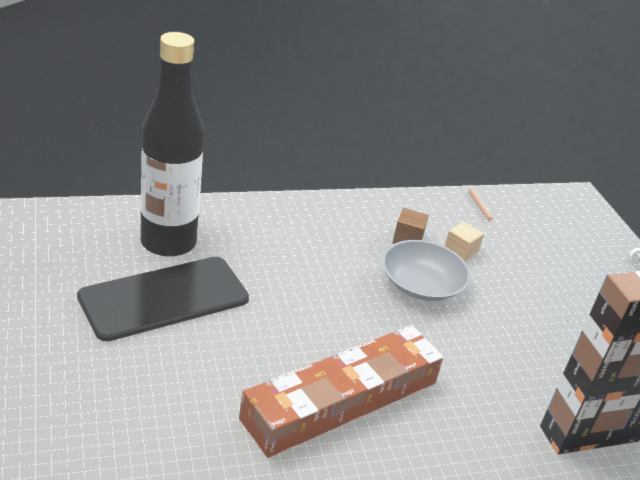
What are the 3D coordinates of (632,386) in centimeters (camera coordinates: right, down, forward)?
(26.3, 12.3, 72.0)

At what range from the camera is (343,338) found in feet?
2.74

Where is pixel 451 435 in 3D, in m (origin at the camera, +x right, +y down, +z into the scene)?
(0.116, 0.173, 0.756)

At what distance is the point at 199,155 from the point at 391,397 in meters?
0.30

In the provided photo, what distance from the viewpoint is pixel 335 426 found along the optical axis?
0.74 metres

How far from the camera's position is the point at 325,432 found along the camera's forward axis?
0.74m

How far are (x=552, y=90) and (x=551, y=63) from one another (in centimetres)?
24.7

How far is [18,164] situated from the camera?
2.30m

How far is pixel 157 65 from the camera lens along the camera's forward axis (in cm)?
286.5

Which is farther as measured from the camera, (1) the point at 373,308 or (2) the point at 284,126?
(2) the point at 284,126

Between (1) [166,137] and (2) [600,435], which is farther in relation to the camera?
(1) [166,137]

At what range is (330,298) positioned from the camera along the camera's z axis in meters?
0.88

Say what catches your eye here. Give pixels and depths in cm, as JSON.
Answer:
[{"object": "block", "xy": [410, 226], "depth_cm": 95.2}, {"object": "bottle", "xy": [172, 155], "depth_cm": 82.3}]

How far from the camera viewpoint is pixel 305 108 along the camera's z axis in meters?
2.77

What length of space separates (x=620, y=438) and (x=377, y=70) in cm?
243.8

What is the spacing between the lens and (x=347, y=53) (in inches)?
124.14

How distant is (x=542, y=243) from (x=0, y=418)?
0.63 meters

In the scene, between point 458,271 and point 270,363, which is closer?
point 270,363
